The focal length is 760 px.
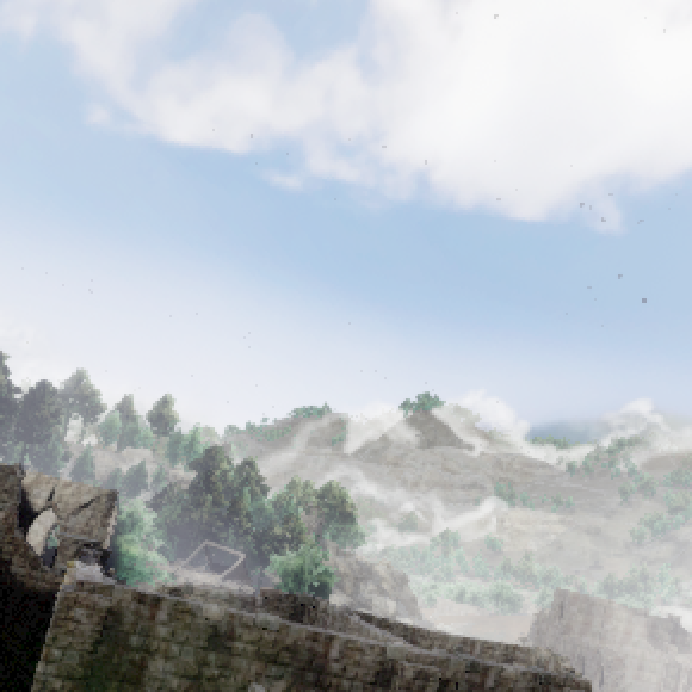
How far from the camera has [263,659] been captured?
20229 millimetres

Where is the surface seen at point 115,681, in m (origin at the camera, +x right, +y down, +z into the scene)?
(-6.12, 8.93, 18.91)

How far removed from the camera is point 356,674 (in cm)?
2089

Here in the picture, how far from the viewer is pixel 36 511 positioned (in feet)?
120

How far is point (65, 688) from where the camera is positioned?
18262 millimetres

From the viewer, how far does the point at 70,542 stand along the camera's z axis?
105ft

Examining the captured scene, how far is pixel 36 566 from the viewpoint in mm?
31168

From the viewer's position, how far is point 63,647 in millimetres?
18461

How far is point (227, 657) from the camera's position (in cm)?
1993

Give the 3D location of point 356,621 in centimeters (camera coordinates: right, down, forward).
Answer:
(34, 985, 2593)

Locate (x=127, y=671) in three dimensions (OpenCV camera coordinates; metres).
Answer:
(-5.83, 8.72, 19.05)

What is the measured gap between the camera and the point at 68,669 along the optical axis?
1838cm
